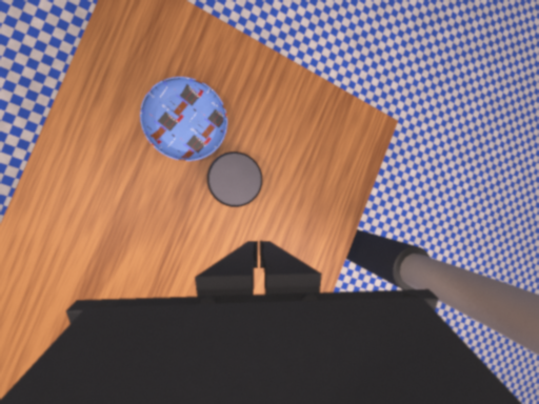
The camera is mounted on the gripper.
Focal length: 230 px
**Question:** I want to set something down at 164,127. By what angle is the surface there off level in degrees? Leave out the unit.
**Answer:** 0

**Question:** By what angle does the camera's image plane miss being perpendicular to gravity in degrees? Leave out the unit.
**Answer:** 13

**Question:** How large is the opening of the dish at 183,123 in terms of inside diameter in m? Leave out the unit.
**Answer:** 0.118

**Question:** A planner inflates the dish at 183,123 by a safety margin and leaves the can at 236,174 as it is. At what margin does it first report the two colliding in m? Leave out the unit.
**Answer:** 0.011

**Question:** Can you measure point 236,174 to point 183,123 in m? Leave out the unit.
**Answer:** 0.114

